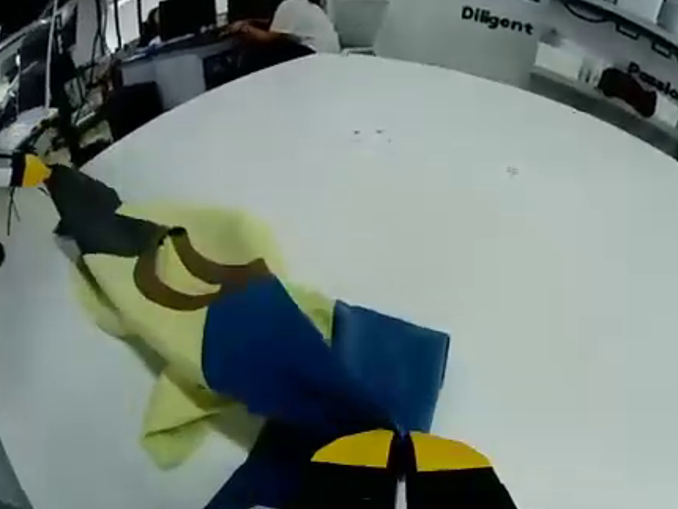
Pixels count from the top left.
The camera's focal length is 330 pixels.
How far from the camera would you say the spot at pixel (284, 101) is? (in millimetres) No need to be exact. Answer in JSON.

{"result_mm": 592}

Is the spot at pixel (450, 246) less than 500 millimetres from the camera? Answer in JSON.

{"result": true}

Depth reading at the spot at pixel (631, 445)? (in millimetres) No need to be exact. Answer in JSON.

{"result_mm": 137}

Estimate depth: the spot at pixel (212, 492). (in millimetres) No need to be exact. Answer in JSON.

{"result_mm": 150}

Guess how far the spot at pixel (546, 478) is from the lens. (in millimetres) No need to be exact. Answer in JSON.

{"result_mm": 139}

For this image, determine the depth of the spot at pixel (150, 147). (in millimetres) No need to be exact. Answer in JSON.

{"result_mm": 495}

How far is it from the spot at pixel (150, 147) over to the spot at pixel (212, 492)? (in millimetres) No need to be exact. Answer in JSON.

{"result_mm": 539}

